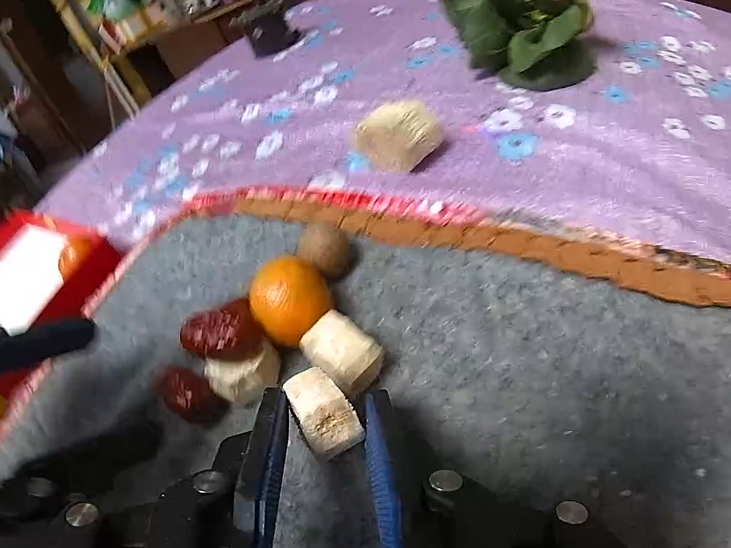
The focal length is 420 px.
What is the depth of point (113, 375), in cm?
19.1
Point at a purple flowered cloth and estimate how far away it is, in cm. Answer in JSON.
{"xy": [648, 150], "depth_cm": 16.4}
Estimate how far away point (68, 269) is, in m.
0.24
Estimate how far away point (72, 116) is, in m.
3.19
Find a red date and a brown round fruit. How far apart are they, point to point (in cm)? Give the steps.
Red date: at (225, 333), depth ≈ 14.3 cm
Brown round fruit: at (324, 246), depth ≈ 16.6 cm
Offset in the image plane ≈ 4.7 cm
Depth offset = 16.6 - 14.3 = 2.3 cm
Total distance = √(offset in the image plane² + depth offset²) = √(4.7² + 2.3²) = 5.2 cm
